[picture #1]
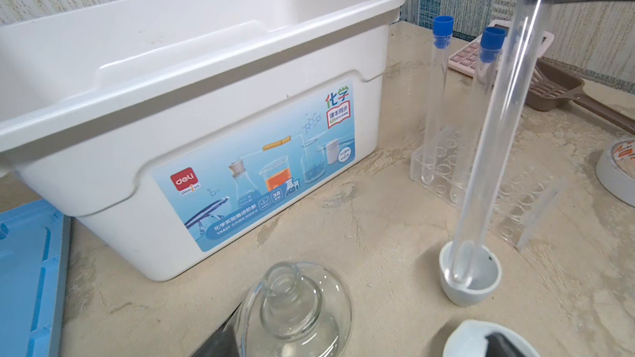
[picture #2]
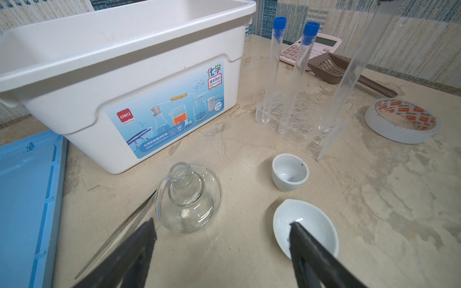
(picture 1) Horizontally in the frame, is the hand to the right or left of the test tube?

Left.

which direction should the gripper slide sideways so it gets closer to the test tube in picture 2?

Right.

